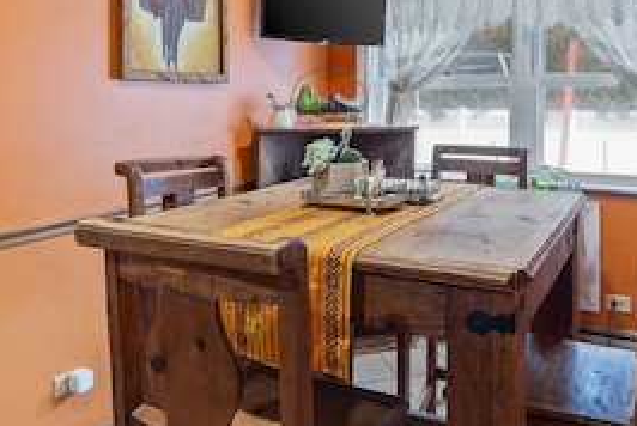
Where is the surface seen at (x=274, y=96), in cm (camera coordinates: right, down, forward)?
(-24, -70, 353)

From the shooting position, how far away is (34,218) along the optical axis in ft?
7.67

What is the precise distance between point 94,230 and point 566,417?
106 cm

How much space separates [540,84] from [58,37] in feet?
8.03

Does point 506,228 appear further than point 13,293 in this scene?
No

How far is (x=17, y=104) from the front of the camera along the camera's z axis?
7.28 ft

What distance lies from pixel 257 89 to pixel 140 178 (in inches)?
62.4

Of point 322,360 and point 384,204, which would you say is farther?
point 384,204

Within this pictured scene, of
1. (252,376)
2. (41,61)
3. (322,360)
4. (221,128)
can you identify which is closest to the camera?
(322,360)

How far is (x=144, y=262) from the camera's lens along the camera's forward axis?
107cm

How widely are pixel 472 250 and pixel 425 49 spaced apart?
2.46m

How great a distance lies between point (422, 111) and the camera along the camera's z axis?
3.74 meters

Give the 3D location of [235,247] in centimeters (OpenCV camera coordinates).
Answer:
(-12, 4, 95)

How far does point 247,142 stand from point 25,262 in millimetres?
1348

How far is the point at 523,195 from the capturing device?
1.98 meters

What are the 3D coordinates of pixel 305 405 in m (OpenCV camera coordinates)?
(-0.01, 0.30, 1.06)

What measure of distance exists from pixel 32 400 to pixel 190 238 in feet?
5.70

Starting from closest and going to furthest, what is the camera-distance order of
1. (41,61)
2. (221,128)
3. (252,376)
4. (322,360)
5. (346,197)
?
1. (322,360)
2. (252,376)
3. (346,197)
4. (41,61)
5. (221,128)

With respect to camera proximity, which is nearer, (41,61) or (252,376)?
(252,376)

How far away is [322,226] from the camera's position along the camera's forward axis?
156cm

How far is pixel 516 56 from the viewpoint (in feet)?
10.9

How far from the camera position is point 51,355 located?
8.09 feet

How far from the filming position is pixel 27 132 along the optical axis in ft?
7.43
